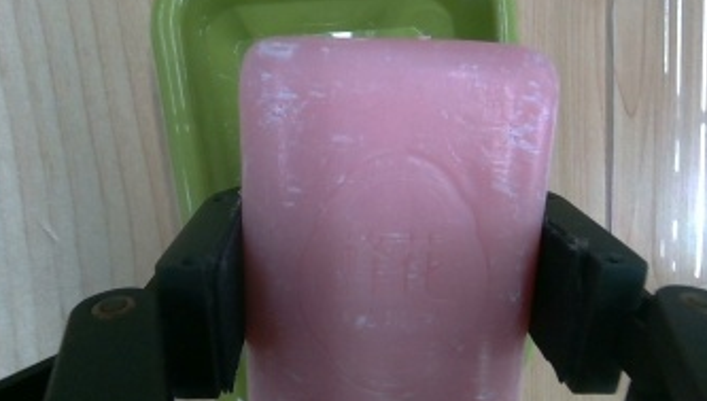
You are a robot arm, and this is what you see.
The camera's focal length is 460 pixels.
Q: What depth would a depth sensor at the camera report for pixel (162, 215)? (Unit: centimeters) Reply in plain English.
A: I'd say 14.4 centimetres.
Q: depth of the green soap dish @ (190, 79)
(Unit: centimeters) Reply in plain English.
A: About 11.1 centimetres.
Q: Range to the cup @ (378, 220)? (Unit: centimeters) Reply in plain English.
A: I don't see the cup anywhere in the frame.
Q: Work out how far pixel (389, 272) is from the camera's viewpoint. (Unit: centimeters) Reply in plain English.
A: That's 7.2 centimetres.
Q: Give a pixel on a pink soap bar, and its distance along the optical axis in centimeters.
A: (398, 259), 7.2 centimetres
